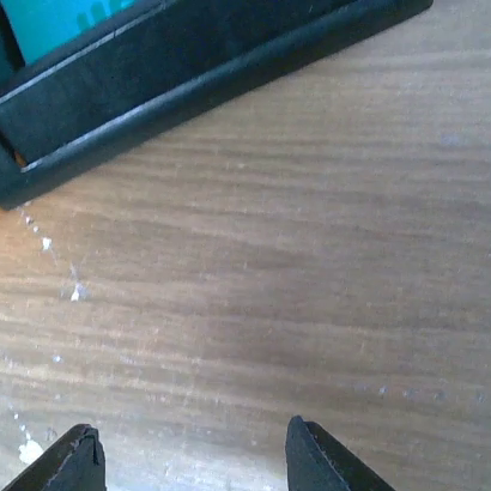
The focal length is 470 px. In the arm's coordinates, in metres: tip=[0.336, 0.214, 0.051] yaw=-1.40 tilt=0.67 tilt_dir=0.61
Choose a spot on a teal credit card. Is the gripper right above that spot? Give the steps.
Teal credit card: pixel (43, 24)
Going straight down, the gripper lands at: (240, 423)
Gap right in the picture ≈ -0.052 m
Gap up in the picture ≈ 0.120 m
Picture right, in the arm's axes = (cos(yaw), sin(yaw)) = (cos(-1.40), sin(-1.40)) = (0.170, -0.985)
Picture up, in the arm's axes = (-sin(yaw), cos(yaw)) = (0.985, 0.170)
Move = gap right × picture right + gap up × picture up = -0.052 × (0.170, -0.985) + 0.120 × (0.985, 0.170) = (0.109, 0.072) m
Target = tip + move = (0.336, 0.214) + (0.109, 0.072) = (0.445, 0.286) m
Distance to move = √(0.109² + 0.072²) = 0.131 m
Lined up (within 0.02 m)? 0.131 ≥ 0.02, so no
